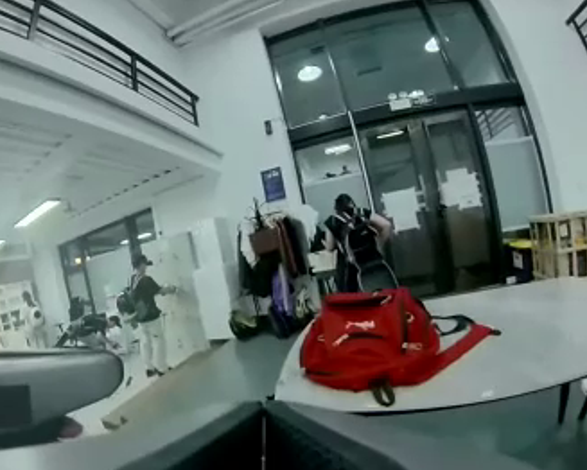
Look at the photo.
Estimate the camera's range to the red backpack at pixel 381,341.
The depth is 64 centimetres.
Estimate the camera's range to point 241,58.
The depth is 385 centimetres.
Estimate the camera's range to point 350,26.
The depth is 380 centimetres.
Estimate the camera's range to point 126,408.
The depth is 204 centimetres.
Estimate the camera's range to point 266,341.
The depth is 309 centimetres.
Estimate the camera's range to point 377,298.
The depth is 77 centimetres.
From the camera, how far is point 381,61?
Point 381,61 sits about 372 centimetres away.
